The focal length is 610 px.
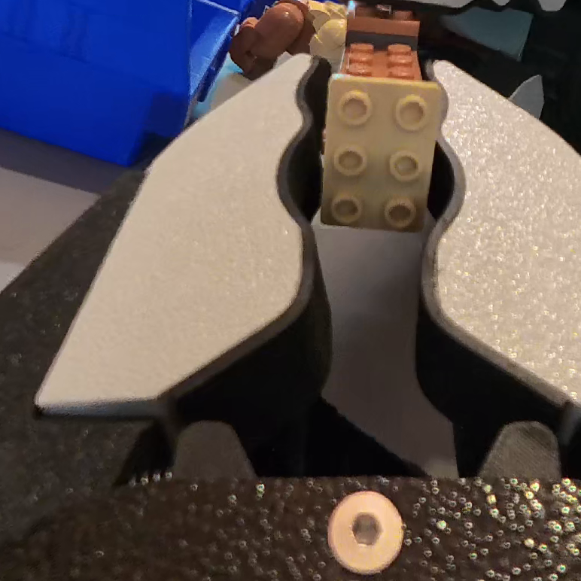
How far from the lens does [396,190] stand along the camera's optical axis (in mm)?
102

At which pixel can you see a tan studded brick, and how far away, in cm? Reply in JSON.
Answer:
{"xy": [379, 156], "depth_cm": 9.9}

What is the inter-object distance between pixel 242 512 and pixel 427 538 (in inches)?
0.60

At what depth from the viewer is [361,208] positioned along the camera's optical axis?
103mm

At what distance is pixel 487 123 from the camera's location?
97 mm

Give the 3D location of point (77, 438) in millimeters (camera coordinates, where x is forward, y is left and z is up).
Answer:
(69, 20, -13)

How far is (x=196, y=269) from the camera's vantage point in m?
0.081

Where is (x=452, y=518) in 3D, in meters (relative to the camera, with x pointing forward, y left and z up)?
(0.056, -0.014, -0.018)

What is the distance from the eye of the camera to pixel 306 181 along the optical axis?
0.105 metres

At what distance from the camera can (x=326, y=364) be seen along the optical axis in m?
0.086

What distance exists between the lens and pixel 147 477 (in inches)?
2.81

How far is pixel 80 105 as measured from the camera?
0.296 meters
